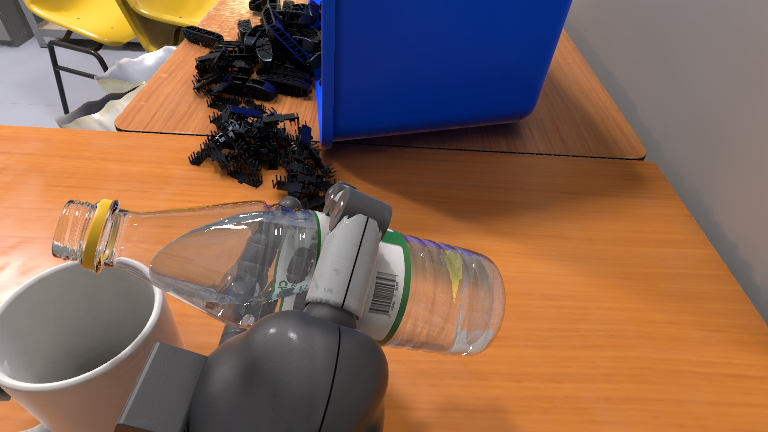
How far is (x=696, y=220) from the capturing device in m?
0.480

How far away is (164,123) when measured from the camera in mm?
530

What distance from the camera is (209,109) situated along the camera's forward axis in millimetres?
557

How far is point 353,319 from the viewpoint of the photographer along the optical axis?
0.181 meters

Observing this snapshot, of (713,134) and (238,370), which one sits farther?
(713,134)

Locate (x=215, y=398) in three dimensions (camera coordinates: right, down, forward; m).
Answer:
(-0.058, 0.062, 0.158)

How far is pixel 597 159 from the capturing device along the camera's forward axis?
520 mm

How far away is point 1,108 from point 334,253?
93.11 inches

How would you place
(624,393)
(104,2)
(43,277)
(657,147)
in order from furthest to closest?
(104,2)
(657,147)
(624,393)
(43,277)

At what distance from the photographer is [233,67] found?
0.607 meters

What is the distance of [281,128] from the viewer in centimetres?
53.1

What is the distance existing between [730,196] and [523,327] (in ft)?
0.848

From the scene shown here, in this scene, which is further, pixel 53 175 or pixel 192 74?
pixel 192 74

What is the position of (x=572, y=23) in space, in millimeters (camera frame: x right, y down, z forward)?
(338, -346, 829)

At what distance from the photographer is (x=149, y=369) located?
16.4 cm

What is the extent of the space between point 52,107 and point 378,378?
2.299m

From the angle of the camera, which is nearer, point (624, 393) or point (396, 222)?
point (624, 393)

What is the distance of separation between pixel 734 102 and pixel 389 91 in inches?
12.88

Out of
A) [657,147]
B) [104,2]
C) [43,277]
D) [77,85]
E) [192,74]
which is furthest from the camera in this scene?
[77,85]

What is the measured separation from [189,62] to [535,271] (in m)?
0.542

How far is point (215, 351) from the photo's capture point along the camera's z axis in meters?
0.176

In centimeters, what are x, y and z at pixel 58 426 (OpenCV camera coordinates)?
(-16.0, 10.3, 22.6)

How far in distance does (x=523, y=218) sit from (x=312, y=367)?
13.04 inches
